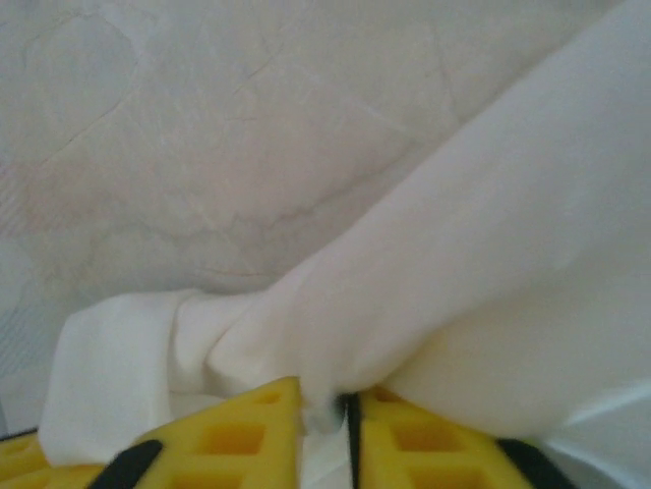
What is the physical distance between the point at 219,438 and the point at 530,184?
7.0cm

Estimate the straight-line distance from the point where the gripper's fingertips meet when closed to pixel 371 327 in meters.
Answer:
0.022

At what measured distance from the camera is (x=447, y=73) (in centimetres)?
7.3

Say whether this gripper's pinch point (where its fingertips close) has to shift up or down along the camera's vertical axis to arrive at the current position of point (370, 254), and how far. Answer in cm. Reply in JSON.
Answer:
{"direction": "up", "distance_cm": 3.3}

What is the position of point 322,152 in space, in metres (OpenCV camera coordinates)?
(0.001, -0.022, 0.095)

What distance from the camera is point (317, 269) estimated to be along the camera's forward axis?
97 mm

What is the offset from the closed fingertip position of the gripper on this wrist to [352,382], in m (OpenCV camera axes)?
(0.005, -0.006, -0.008)

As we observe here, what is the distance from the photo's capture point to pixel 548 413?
0.222 feet

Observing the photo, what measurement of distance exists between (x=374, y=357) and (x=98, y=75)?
0.480 ft

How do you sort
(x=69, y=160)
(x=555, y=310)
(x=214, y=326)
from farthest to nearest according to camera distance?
(x=69, y=160) → (x=214, y=326) → (x=555, y=310)

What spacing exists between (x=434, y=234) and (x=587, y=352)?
32 millimetres

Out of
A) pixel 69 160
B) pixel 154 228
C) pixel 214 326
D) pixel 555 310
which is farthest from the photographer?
pixel 69 160

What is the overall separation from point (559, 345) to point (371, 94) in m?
0.059

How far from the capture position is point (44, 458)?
13.4 centimetres

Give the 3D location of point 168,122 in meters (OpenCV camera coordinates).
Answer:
(-0.050, -0.040, 0.130)

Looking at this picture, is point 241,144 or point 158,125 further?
point 158,125

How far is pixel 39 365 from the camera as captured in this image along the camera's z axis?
11.76 inches

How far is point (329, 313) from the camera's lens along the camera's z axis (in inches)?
3.61

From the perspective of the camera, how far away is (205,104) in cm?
11.6

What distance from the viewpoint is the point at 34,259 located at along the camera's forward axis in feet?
0.816

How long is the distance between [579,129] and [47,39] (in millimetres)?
204

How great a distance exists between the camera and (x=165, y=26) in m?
0.120

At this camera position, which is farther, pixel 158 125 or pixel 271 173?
pixel 158 125

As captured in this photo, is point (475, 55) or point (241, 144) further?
point (241, 144)

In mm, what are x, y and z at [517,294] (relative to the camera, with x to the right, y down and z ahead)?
(34, 8, 69)

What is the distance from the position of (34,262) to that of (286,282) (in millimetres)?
224

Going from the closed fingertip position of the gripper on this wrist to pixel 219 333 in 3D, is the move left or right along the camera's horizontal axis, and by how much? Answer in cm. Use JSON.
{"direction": "left", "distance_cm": 3.2}
